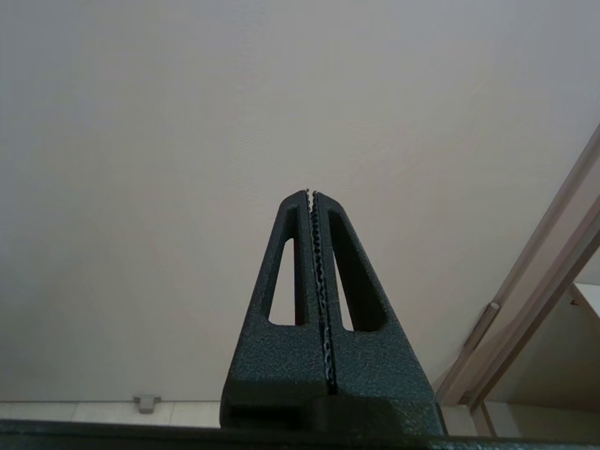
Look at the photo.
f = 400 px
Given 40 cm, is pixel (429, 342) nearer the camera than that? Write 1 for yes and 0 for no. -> 0
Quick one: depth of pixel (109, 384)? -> 74.0 cm
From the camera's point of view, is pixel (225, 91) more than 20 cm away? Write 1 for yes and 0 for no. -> 1
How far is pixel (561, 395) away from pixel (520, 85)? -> 65.4 cm
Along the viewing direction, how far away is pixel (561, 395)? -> 81.1 cm
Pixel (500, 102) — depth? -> 47.0 cm
